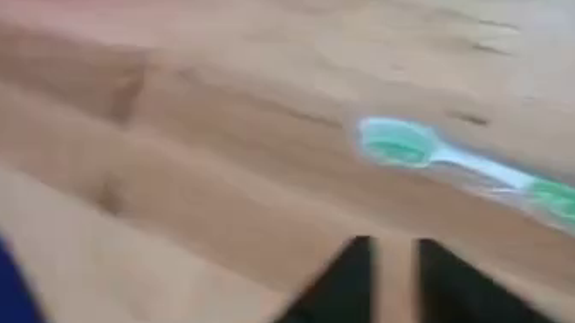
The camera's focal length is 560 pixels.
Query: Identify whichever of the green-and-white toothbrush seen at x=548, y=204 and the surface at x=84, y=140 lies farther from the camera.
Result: the surface at x=84, y=140
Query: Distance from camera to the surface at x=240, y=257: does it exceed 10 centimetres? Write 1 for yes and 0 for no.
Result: 1
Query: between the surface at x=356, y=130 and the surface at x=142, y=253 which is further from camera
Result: the surface at x=142, y=253
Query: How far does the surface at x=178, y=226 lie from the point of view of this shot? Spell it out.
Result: twenty-six centimetres
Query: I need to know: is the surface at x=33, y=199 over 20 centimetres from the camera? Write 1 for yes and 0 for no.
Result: 1
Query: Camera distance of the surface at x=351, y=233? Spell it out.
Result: twenty-two centimetres
